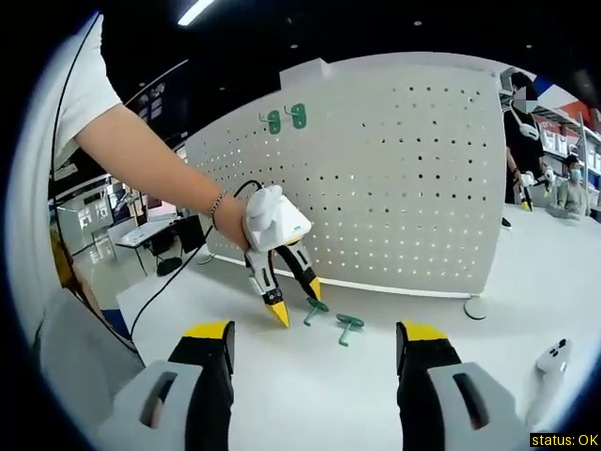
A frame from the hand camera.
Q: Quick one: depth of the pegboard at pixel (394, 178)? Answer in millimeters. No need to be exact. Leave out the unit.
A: 262
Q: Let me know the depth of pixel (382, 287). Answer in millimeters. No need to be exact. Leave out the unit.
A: 336
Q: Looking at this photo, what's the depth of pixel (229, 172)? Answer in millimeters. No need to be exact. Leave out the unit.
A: 409
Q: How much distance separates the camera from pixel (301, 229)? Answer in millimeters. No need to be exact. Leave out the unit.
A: 245
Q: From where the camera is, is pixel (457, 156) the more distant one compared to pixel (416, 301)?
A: Nope.
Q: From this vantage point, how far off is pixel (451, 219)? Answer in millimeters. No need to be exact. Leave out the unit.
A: 240
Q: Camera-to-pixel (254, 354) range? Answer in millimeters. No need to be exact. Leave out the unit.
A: 237
